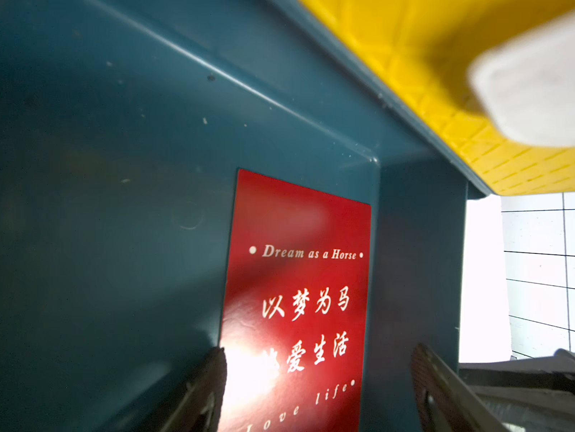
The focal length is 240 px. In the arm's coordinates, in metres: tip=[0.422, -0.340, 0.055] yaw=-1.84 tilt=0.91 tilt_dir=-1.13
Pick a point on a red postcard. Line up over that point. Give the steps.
Red postcard: pixel (300, 243)
Where the gripper would land: (271, 333)
Gap right in the picture ≈ 0.016 m
Gap up in the picture ≈ 0.039 m
Picture right, in the arm's axes = (cos(yaw), sin(yaw)) = (cos(-1.84), sin(-1.84)) = (-0.266, -0.964)
Picture up, in the arm's axes = (-sin(yaw), cos(yaw)) = (0.964, -0.266)
Move = gap right · picture right + gap up · picture up = 0.016 · (-0.266, -0.964) + 0.039 · (0.964, -0.266) = (0.033, -0.026) m
New position = tip + move = (0.422, -0.340) + (0.033, -0.026) = (0.455, -0.366) m
Length of the move = √(0.033² + (-0.026)²) = 0.042 m
Lined up before the move (within 0.02 m)? 0.042 ≥ 0.02, so no
